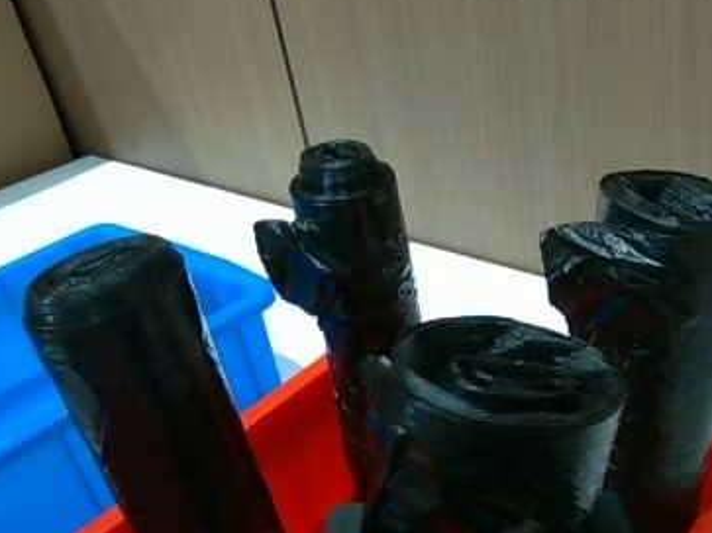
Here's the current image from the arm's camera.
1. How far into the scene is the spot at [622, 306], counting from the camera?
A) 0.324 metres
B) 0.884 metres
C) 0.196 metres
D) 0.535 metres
C
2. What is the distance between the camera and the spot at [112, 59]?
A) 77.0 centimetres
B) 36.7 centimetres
A
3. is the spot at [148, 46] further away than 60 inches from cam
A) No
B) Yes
A
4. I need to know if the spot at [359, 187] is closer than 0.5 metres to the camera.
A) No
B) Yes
B
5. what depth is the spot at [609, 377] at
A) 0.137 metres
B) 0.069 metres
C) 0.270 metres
A
